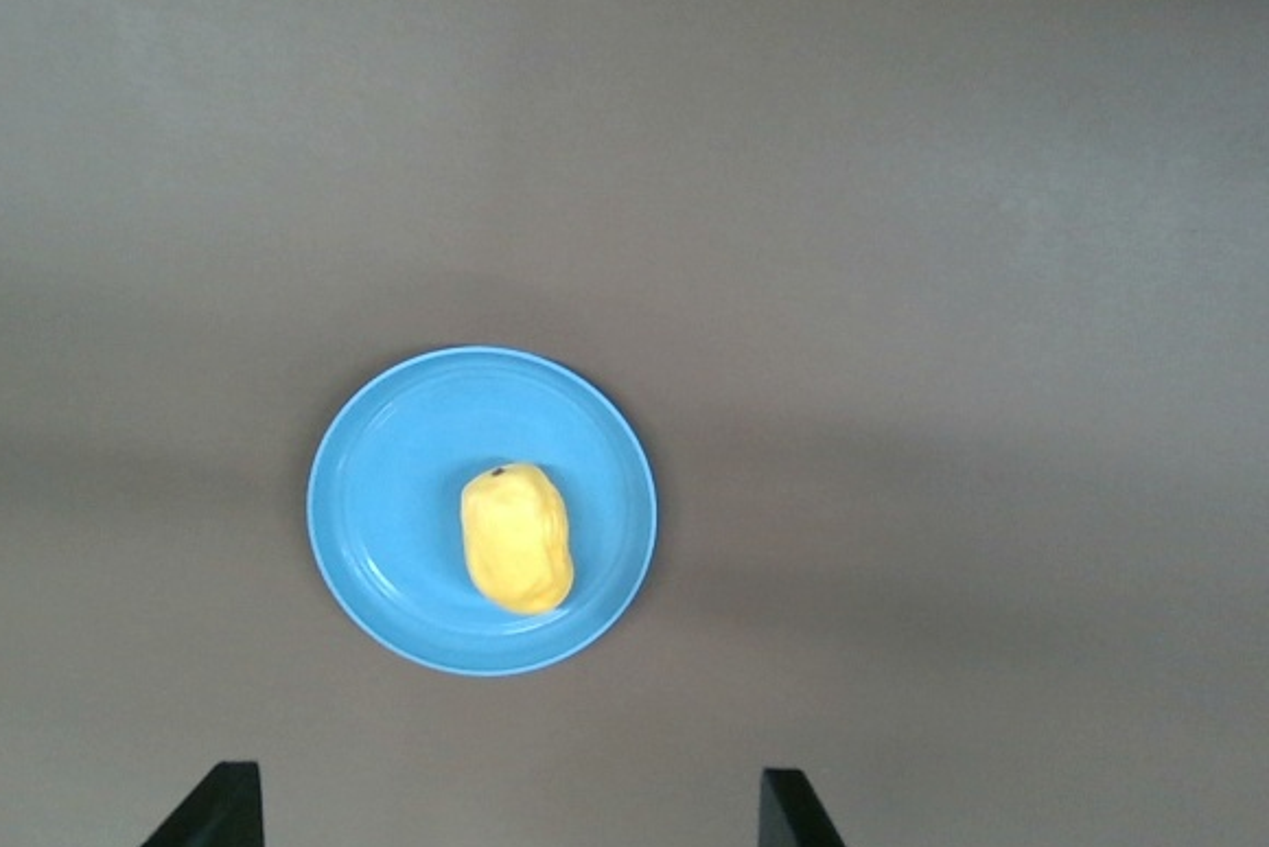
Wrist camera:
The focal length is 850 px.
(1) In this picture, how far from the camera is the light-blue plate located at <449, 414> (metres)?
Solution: Around 0.484 metres
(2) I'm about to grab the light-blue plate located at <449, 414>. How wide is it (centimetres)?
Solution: Around 19.8 centimetres
